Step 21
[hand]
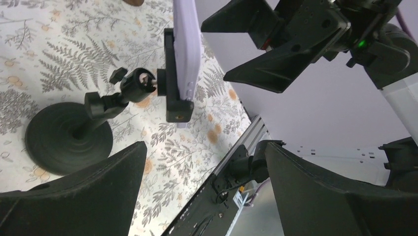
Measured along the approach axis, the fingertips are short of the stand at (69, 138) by 4 inches.
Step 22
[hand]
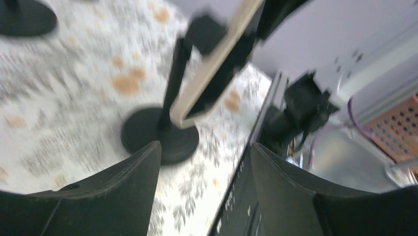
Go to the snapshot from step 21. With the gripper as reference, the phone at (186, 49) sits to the left.
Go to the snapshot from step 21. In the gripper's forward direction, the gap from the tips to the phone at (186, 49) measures 2 inches.
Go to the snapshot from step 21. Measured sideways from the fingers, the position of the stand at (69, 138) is 8 inches to the left.
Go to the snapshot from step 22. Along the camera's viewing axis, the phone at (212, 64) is 6 inches out.
